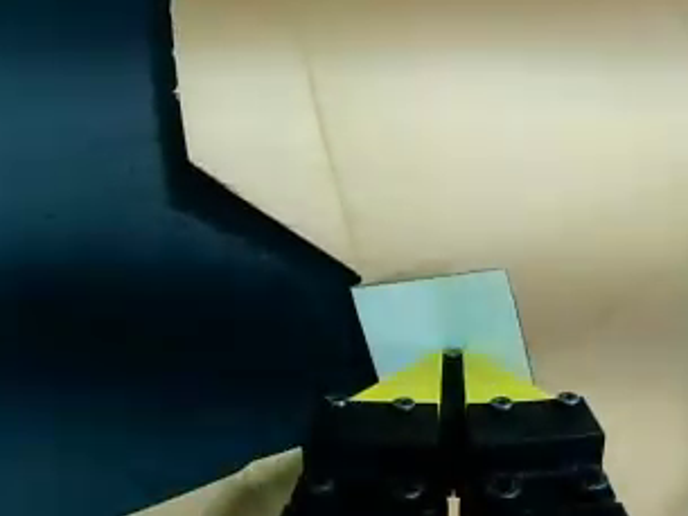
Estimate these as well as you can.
(1) Looking from the camera, how much further away is the spot at [571, 296] than the spot at [513, 440]?
Solution: 68 millimeters
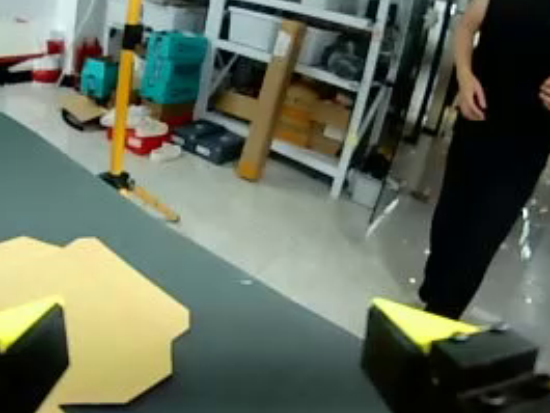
(2) Looking from the camera, how much further away is the spot at [515, 268] than the spot at [353, 370]?
Solution: 1898 millimeters
